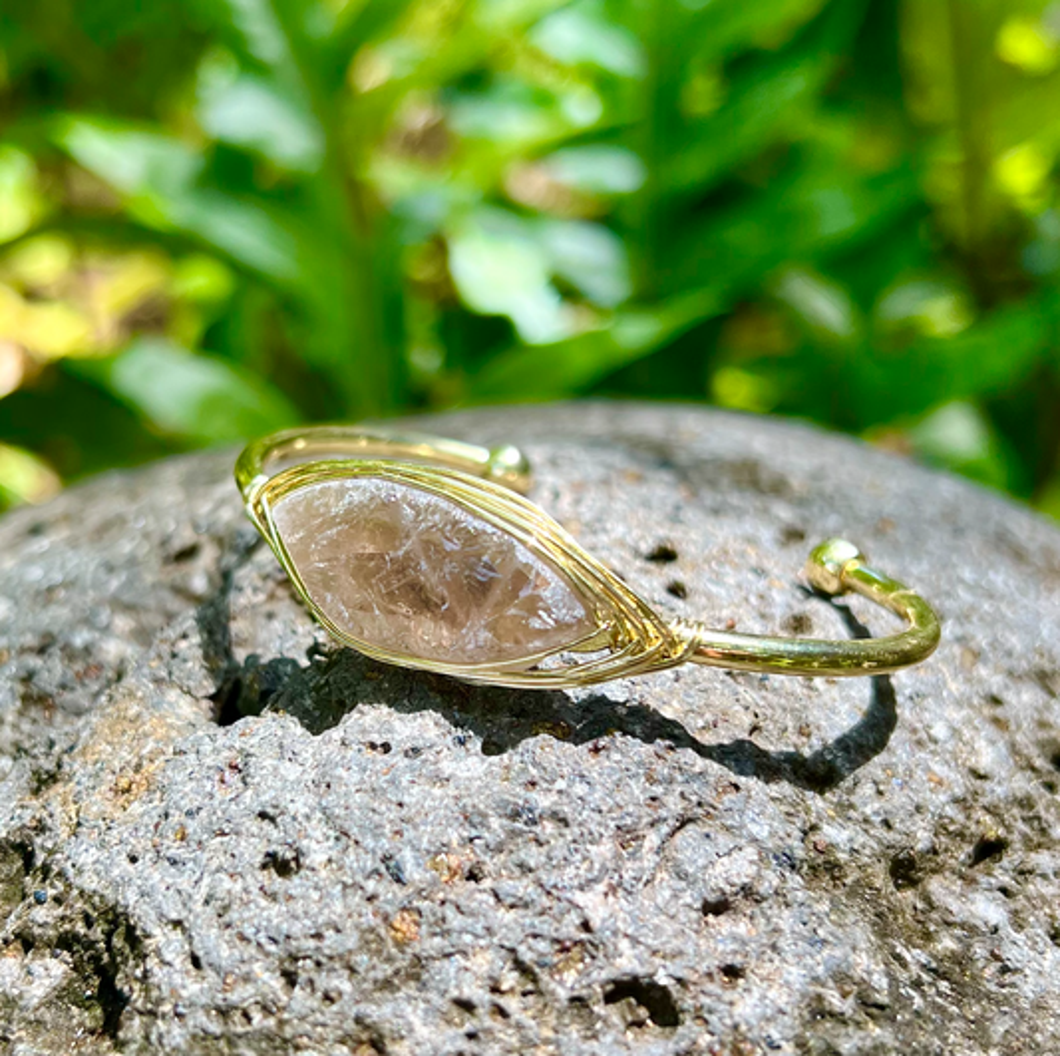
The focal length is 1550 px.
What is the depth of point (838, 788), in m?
0.14
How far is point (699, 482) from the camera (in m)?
0.17
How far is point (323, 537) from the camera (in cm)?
14.2
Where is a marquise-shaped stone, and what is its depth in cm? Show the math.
Location: (424, 573)
Opposite edges: (273, 514), (583, 637)
Span in pixels = √((583 − 273)² + (637 − 514)²) = 334 px
Real span ≈ 3.0 cm
Depth = focal length × real span ÷ span in pixels = 1550 × 3.0 ÷ 334 = 13.9 cm
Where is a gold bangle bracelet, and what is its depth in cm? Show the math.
Location: (504, 569)
Opposite edges: (247, 504), (921, 659)
Span in pixels = √((921 − 247)² + (659 − 504)²) = 692 px
Real span ≈ 6.2 cm
Depth = focal length × real span ÷ span in pixels = 1550 × 6.2 ÷ 692 = 13.9 cm
